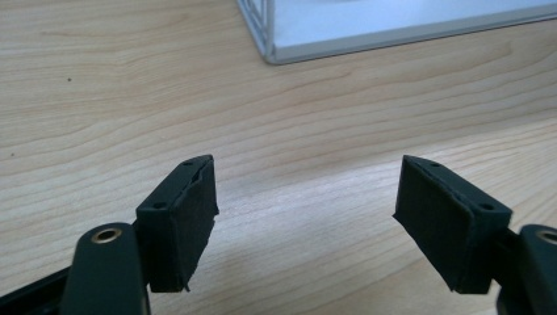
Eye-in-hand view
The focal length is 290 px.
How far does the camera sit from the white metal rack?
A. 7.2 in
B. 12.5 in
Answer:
A
